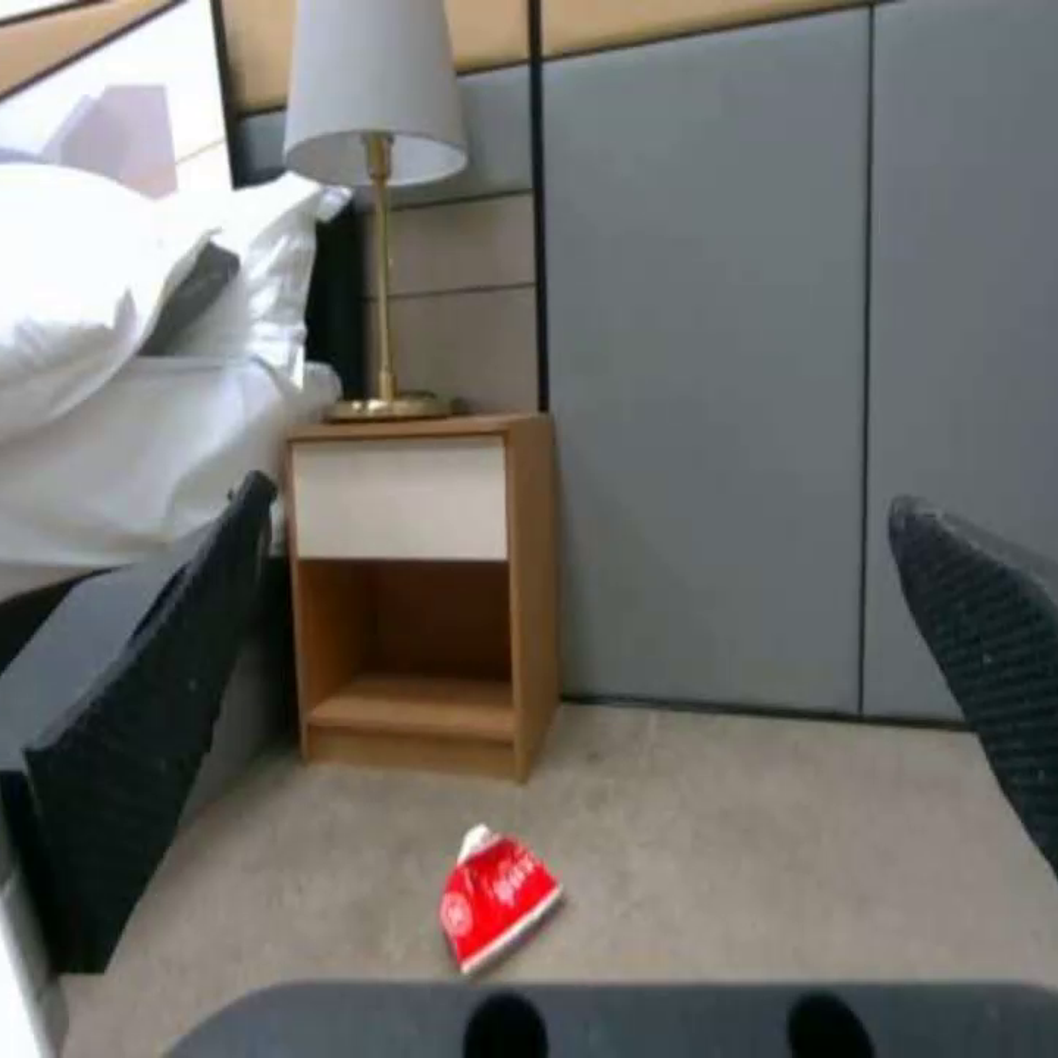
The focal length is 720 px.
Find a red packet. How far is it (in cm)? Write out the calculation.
Position in the image: (500, 891)
Edge pixels: (447, 934), (530, 851)
Span in pixels = sqrt((530 - 447)**2 + (934 - 851)**2) = 117 px
True span ~ 13.4 cm
Distance = focal length * true span / span in pixels = 720 * 13.4 / 117 = 82.5 cm
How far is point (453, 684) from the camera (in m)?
1.269
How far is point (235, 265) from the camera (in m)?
1.188
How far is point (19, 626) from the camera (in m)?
0.767
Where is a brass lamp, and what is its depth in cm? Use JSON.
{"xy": [373, 85], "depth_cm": 105.3}
